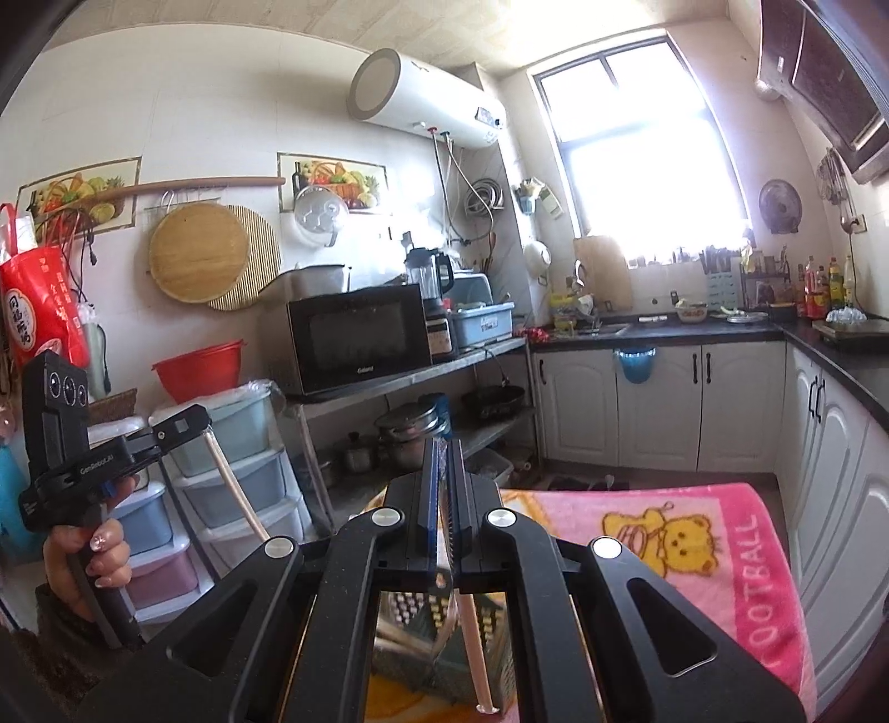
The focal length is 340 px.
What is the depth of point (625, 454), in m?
1.426
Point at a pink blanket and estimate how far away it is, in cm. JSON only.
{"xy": [711, 530], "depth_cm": 36.6}
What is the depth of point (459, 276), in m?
1.572
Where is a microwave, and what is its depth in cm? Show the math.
Position in the image: (325, 342)
Edges: (337, 293), (350, 383)
Size in pixels = sqrt((350 - 337)^2 + (383 - 293)^2) = 91 px
True size ≈ 24.9 cm
Distance from the camera = focal length * true size / size in pixels = 340 * 24.9 / 91 = 93.0 cm
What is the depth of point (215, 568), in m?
0.686
